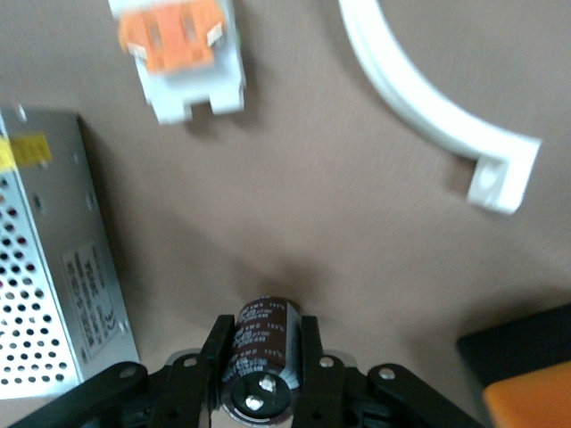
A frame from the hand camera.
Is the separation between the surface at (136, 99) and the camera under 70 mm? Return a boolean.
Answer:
False
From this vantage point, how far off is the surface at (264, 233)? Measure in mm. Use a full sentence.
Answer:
From the lens, the surface at (264, 233) is about 157 mm away.
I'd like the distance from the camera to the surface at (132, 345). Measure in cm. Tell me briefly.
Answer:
The surface at (132, 345) is at a depth of 17.2 cm.
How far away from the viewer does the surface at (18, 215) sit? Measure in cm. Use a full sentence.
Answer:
The surface at (18, 215) appears at a camera distance of 12.0 cm.
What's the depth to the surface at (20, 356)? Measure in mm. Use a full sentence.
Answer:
The z-distance from the camera to the surface at (20, 356) is 135 mm.
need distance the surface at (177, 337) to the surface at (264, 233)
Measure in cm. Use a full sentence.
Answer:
As the crow flies, the surface at (177, 337) to the surface at (264, 233) is 7.2 cm.
